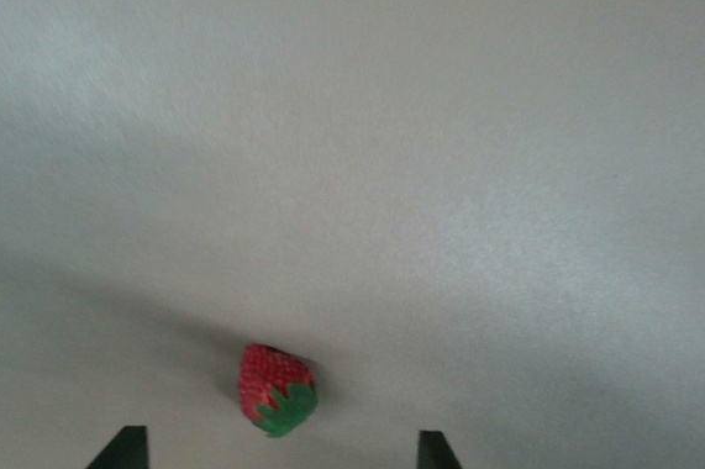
Width across the strawberry, please. Use inches. Just the number.
Answer:
1.4
What distance separates the strawberry from the camera? Use inches. Just the number.
Answer:
7.5
